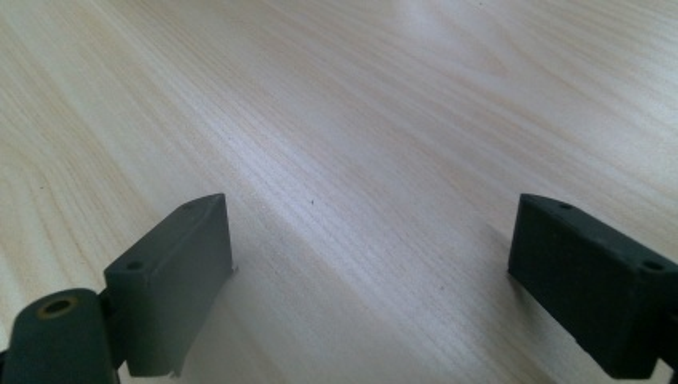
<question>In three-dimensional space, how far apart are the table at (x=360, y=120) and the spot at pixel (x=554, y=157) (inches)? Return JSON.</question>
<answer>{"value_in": 2.7}</answer>
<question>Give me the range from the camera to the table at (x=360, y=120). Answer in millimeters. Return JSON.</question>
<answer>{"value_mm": 128}</answer>
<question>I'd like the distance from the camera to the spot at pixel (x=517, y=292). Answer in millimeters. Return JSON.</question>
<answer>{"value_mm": 98}</answer>
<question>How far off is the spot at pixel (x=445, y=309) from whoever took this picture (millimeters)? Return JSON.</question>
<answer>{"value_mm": 96}</answer>
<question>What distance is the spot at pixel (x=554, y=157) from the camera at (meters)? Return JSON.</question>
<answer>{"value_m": 0.120}</answer>
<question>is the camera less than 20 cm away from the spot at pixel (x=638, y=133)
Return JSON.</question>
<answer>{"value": true}</answer>
